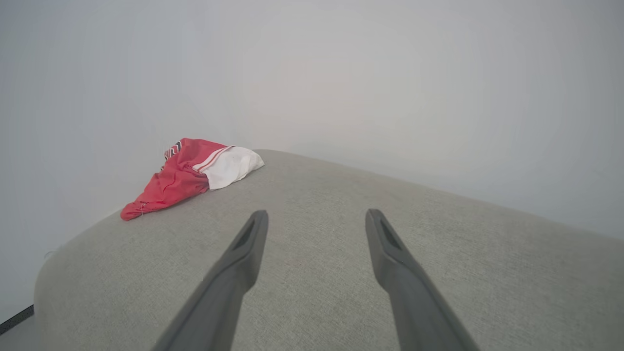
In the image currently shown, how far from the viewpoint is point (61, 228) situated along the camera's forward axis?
73.2 cm

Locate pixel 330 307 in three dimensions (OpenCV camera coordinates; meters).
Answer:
(0.019, 0.132, 0.237)

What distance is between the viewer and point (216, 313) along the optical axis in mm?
64

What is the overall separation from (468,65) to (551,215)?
0.326 meters

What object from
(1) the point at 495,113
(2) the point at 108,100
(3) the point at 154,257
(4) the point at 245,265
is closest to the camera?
(4) the point at 245,265

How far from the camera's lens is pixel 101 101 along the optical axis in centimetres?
73.9

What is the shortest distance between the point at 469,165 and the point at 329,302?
0.422 m

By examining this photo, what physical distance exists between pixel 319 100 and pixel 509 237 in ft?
1.605

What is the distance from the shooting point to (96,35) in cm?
68.8

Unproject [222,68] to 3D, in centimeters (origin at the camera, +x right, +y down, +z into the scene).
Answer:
(-29.8, -35.2, 80.0)

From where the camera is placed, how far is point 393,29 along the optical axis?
1.508 feet

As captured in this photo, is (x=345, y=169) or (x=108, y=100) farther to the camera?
(x=108, y=100)

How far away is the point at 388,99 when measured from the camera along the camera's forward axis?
52.8cm

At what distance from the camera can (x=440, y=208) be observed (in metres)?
0.350

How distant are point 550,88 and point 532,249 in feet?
0.897

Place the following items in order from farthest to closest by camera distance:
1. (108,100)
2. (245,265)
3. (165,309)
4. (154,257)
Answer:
1. (108,100)
2. (154,257)
3. (165,309)
4. (245,265)

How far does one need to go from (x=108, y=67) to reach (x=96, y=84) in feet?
0.218

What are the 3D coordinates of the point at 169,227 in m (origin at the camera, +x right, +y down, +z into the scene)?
(-0.226, 0.085, 0.383)

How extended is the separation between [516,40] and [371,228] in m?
0.467

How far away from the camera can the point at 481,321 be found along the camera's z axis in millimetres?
209

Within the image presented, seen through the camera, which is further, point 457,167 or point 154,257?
point 457,167

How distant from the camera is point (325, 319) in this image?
22.8cm

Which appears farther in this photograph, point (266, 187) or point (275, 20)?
point (275, 20)
